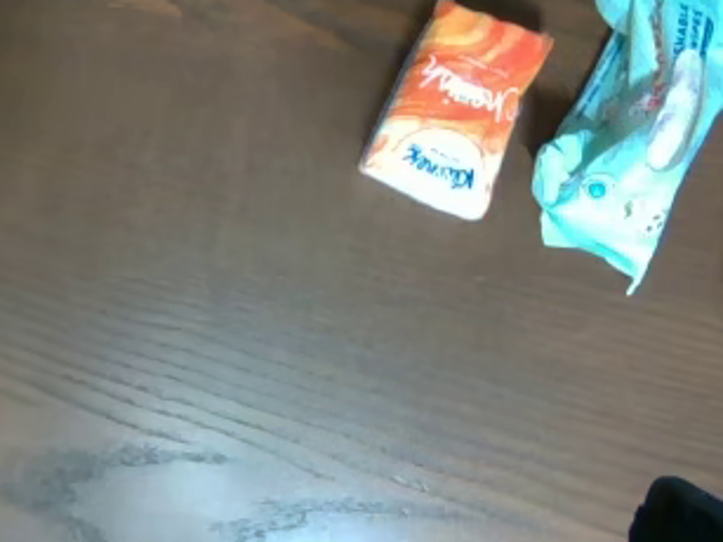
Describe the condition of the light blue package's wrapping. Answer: It is crumpled and wrinkled.
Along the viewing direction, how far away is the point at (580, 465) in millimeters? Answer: around 333 mm
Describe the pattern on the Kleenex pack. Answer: It has wavy swirls in orange, red and pale yellow tones.
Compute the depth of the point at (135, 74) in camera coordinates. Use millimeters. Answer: around 319 mm
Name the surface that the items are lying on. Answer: A brown wood-grain surface
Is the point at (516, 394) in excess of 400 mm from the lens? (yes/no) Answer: no
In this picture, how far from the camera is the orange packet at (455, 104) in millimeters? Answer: around 290 mm
